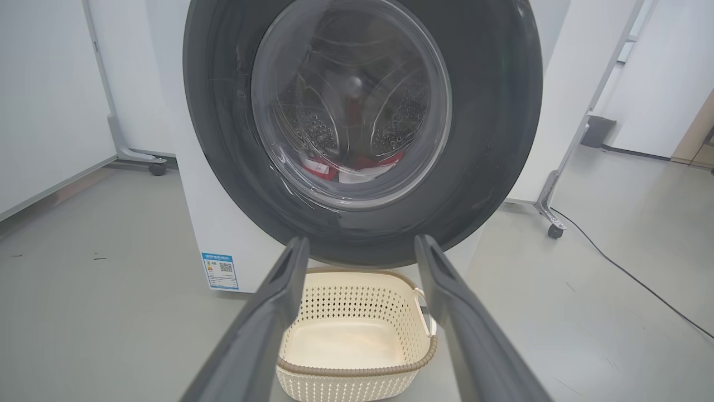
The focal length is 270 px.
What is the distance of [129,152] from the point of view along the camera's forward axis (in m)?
0.794

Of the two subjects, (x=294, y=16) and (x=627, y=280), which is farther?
(x=627, y=280)

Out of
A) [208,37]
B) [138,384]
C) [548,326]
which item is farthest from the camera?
[548,326]

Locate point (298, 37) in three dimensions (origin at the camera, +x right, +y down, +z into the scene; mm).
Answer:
(-59, -161, 280)

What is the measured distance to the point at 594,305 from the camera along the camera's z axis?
1.977 ft

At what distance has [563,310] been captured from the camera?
1.897 feet

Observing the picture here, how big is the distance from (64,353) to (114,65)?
2.163ft

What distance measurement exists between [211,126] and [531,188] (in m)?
0.928

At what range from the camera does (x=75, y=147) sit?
0.666 metres

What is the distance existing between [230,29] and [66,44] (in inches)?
26.42

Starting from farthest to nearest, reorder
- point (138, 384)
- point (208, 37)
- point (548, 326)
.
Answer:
point (548, 326) > point (138, 384) > point (208, 37)

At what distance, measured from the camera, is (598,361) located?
0.485m

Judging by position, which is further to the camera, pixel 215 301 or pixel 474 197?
pixel 215 301

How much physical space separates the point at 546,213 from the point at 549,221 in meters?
0.064

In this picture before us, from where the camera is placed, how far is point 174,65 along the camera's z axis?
28.9 cm

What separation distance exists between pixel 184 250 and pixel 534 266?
2.795 ft

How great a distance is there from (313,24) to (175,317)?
1.733 feet

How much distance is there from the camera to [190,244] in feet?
2.037

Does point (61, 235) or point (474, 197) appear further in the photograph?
point (61, 235)

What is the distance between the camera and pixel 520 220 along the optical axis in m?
0.864

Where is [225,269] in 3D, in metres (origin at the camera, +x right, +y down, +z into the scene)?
(-0.228, 0.135, 0.473)

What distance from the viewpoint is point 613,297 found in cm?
62.9

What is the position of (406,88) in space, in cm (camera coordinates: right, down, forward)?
(6.2, -12.6, 32.8)
